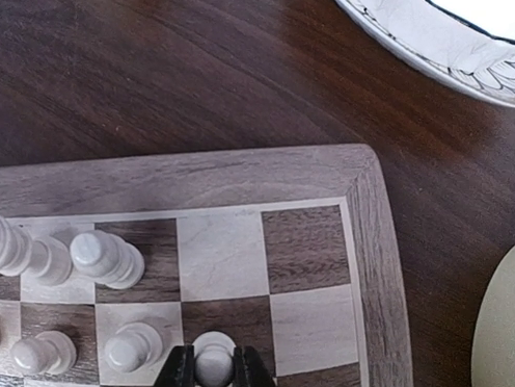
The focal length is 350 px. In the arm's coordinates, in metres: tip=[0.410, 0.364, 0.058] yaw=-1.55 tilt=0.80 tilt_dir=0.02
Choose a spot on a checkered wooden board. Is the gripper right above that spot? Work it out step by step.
Checkered wooden board: at (267, 273)
Spot straight below the gripper: (214, 363)
Error right in the picture ≈ 0.019 m
Error up in the picture ≈ 0.029 m
Picture right, in the arm's axes = (cos(yaw), sin(yaw)) = (cos(-1.55), sin(-1.55)) = (0.021, -1.000)
Picture up, in the arm's axes = (-sin(yaw), cos(yaw)) = (1.000, 0.021)
Move = error right * picture right + error up * picture up = 0.019 * (0.021, -1.000) + 0.029 * (1.000, 0.021) = (0.029, -0.018) m
Target = tip + move = (0.410, 0.364) + (0.029, -0.018) = (0.439, 0.346) m
Distance to move = sqrt(0.029^2 + (-0.018)^2) = 0.034 m
Lined up (within 0.02 m)? 0.034 >= 0.02, so no
